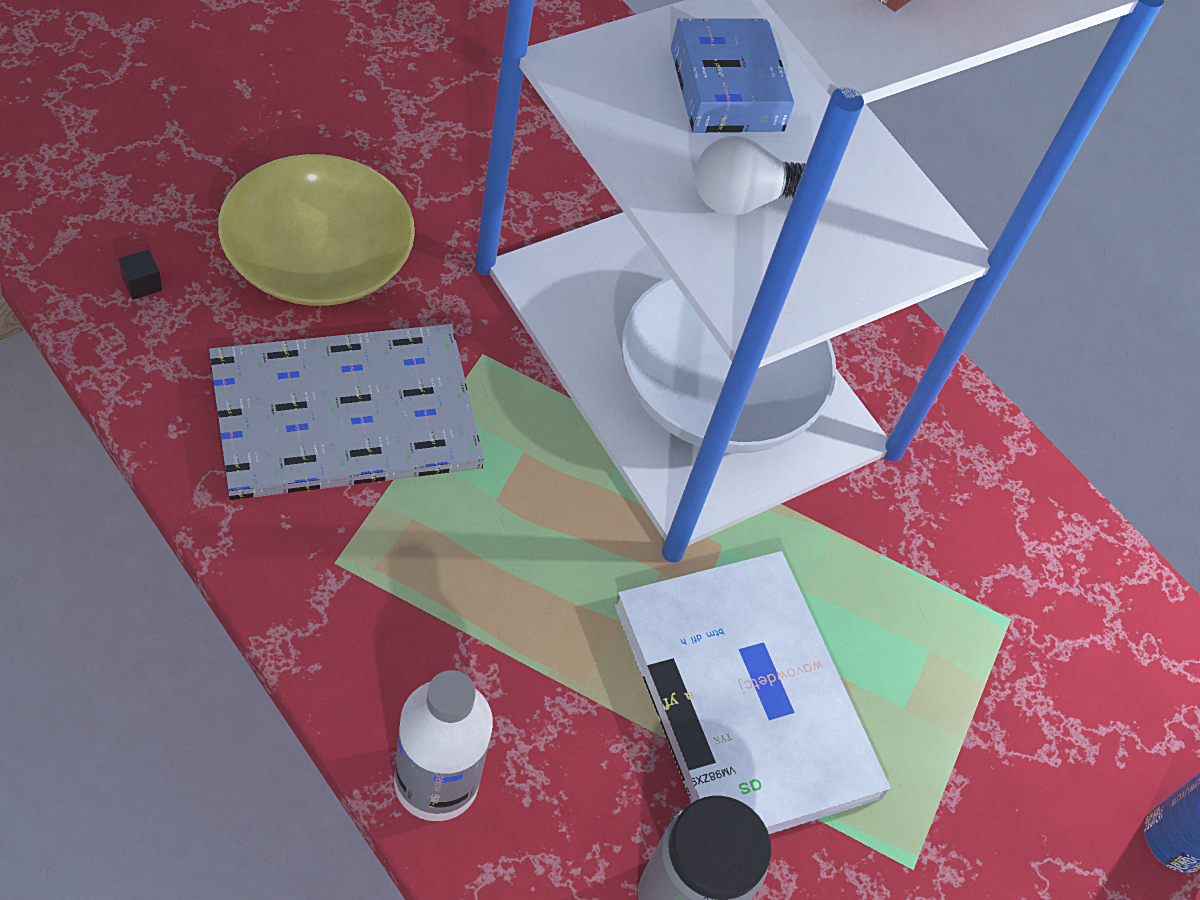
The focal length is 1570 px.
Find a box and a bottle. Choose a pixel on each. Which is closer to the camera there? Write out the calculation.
Box: at (731, 75), depth ≈ 113.2 cm
Bottle: at (442, 747), depth ≈ 99.9 cm
Comparison: 99.9 < 113.2
Closer to the camera: bottle
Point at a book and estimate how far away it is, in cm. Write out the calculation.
Location: (750, 693)
Opposite edges: (703, 571), (802, 823)
Size in the image = sqrt((802 - 703)^2 + (823 - 571)^2) = 271 px
Physical size ≈ 20.5 cm
Distance = focal length * physical size / size in the image = 1570 * 20.5 / 271 = 118.8 cm
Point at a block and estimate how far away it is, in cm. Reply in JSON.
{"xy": [140, 274], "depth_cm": 127.6}
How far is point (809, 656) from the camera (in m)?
1.182
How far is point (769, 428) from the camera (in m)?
1.292
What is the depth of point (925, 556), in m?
1.272
